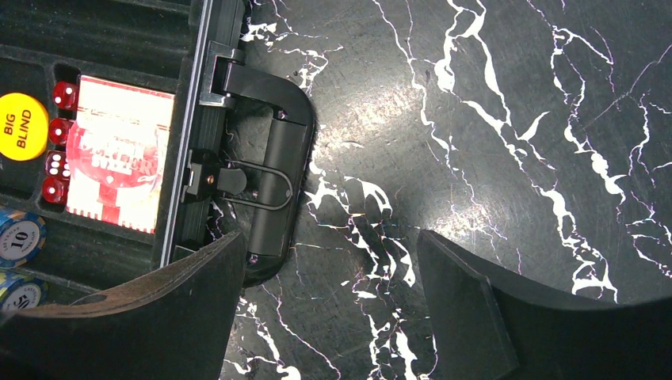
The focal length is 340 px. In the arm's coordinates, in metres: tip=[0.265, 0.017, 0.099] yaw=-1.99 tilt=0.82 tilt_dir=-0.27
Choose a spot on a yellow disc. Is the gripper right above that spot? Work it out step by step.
Yellow disc: at (24, 116)
Spot straight below the gripper: (352, 212)
Gap right in the picture ≈ -0.237 m
Gap up in the picture ≈ 0.070 m
Picture right, in the arm's axes = (cos(yaw), sin(yaw)) = (cos(-1.99), sin(-1.99)) = (-0.407, -0.913)
Picture up, in the arm's axes = (-sin(yaw), cos(yaw)) = (0.913, -0.407)
Move = gap right · picture right + gap up · picture up = -0.237 · (-0.407, -0.913) + 0.070 · (0.913, -0.407) = (0.160, 0.188) m
Target = tip + move = (0.265, 0.017) + (0.160, 0.188) = (0.425, 0.205) m
Length of the move = √(0.160² + 0.188²) = 0.247 m
Lined up (within 0.02 m)? 0.247 ≥ 0.02, so no
